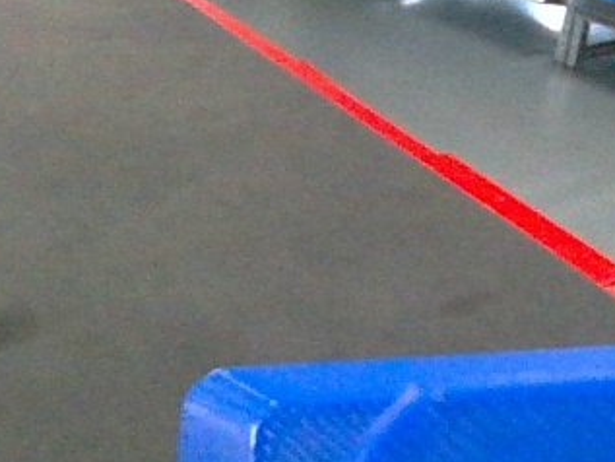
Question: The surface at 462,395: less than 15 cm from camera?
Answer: yes

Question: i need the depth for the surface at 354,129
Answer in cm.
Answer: 77.0 cm.

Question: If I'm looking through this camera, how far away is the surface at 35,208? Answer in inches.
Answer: Estimated at 24.4 in.

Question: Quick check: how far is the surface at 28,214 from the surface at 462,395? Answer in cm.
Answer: Close to 58.8 cm.

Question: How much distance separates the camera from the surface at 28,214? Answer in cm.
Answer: That's 61.3 cm.

